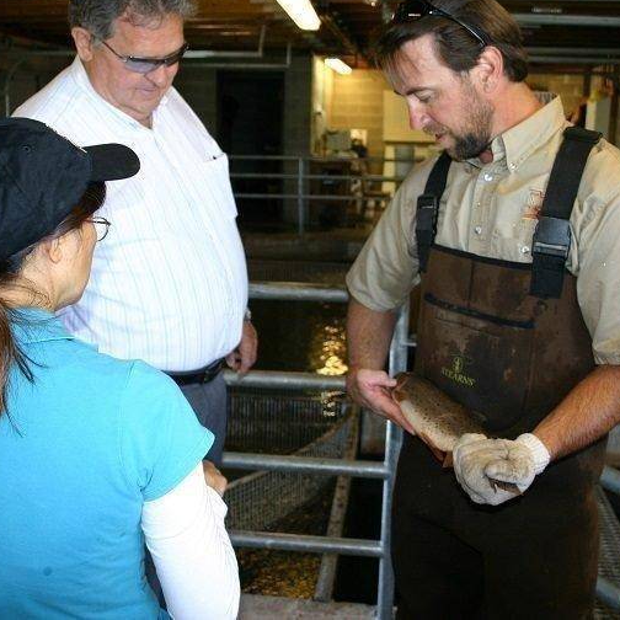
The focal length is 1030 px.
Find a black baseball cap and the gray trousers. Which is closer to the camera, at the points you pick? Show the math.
Black baseball cap: at (15, 183), depth ≈ 137.7 cm
Gray trousers: at (217, 425), depth ≈ 225.0 cm
Compare the depths: 137.7 < 225.0
Closer: black baseball cap
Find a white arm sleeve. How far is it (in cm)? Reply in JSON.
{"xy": [192, 550], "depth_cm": 144.0}
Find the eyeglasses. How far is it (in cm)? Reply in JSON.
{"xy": [432, 11], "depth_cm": 189.6}
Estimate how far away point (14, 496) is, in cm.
135.5
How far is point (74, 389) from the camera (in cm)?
136.0
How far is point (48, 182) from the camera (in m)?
1.396
